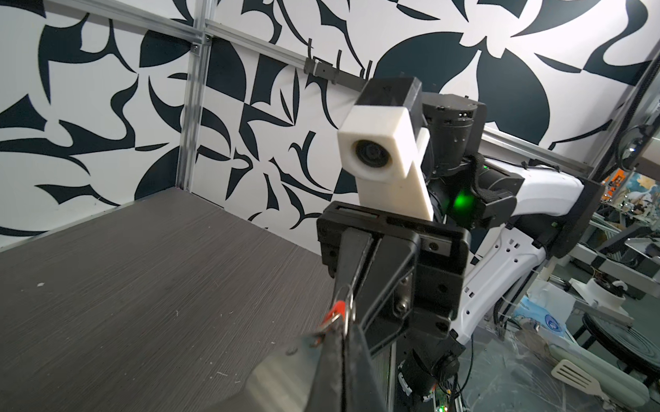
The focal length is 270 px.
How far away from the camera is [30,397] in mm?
348

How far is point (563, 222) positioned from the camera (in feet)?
1.116

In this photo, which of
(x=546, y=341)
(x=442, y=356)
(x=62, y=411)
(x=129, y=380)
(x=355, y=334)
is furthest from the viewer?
(x=546, y=341)

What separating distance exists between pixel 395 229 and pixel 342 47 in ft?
2.011

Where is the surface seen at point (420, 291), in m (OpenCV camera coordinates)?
(0.061, 0.052, 0.176)

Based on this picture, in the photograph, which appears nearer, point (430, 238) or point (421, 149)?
point (421, 149)

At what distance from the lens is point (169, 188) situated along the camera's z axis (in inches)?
32.66

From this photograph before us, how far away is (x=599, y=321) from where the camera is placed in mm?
1249

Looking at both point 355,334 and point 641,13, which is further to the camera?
point 641,13

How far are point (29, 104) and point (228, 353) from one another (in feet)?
1.729

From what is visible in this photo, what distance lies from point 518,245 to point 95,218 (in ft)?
2.791

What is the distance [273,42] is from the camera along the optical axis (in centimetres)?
68.3

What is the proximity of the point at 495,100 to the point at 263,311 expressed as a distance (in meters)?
0.675

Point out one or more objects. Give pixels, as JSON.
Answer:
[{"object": "plate", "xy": [281, 374]}]

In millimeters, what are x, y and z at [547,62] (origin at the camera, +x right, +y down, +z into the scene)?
(479, -296, 545)

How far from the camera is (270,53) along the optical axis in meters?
0.680

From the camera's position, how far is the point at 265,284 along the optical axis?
61.3 cm

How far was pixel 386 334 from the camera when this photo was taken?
164 mm
